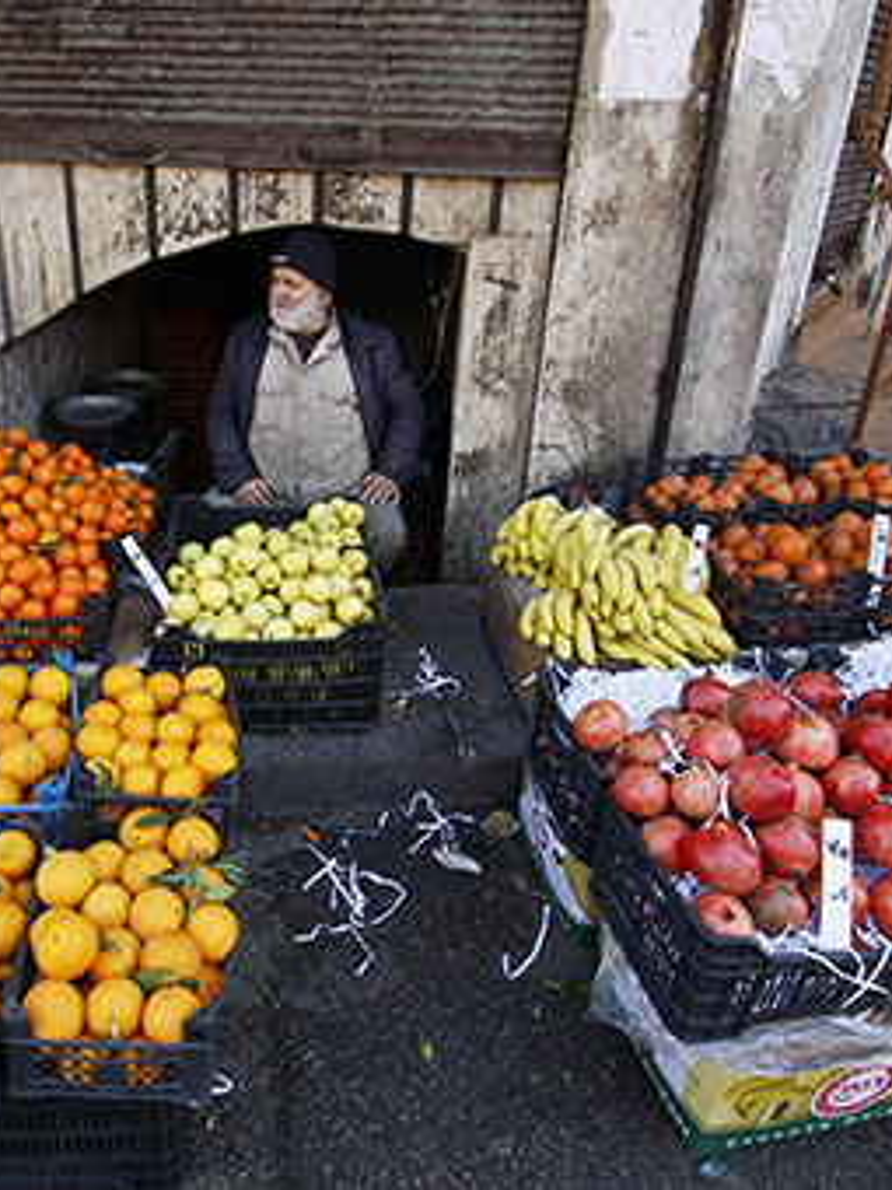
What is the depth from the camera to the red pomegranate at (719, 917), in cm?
235.7
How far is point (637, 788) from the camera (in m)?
2.652
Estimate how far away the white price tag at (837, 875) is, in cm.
239.2
